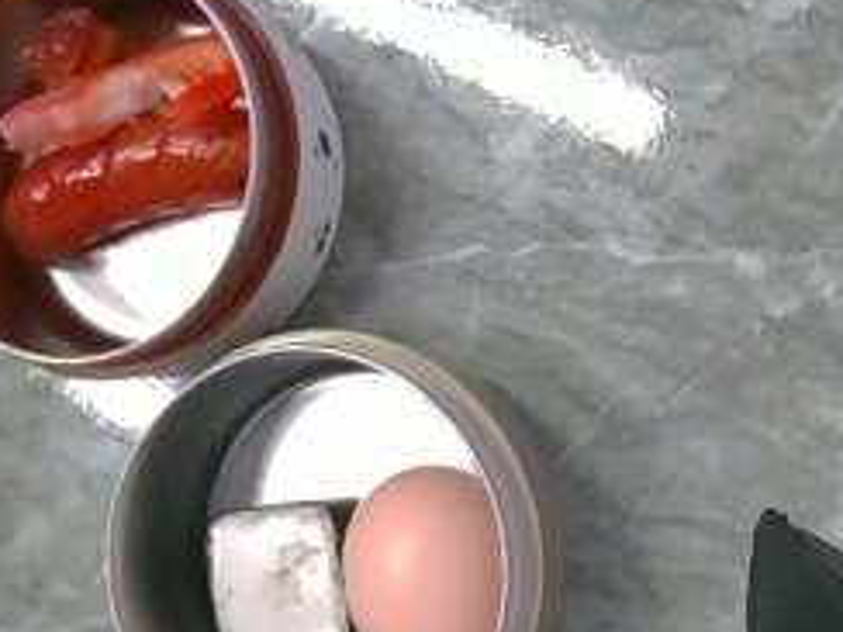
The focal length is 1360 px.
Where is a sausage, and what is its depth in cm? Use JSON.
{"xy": [160, 167], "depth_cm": 37.2}
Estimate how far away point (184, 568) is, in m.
0.38
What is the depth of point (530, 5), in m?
0.37
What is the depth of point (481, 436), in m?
0.33
